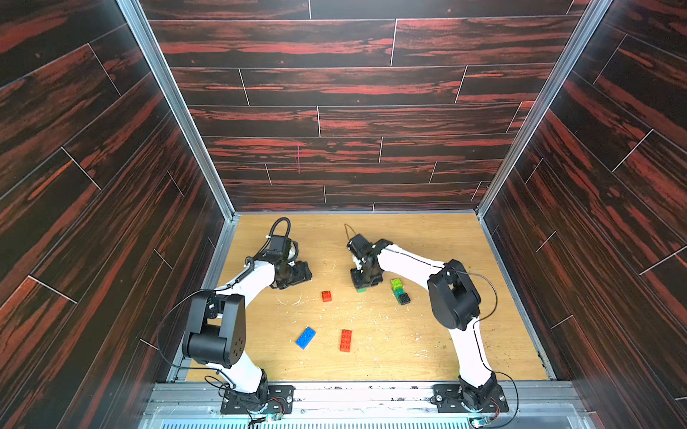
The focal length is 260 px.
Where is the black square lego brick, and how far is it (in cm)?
(404, 299), 91.6 cm
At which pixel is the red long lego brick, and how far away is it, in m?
(345, 345), 0.834 m
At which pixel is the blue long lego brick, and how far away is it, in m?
(307, 335), 0.852 m
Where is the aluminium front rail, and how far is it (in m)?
(177, 405), 0.747 m
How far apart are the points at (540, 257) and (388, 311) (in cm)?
54.5
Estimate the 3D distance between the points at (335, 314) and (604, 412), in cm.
76.8
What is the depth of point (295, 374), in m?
0.80
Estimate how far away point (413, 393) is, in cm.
77.9
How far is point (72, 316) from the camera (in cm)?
53.5
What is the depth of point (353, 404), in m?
0.75
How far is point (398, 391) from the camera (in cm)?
78.4
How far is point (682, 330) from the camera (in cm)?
51.7
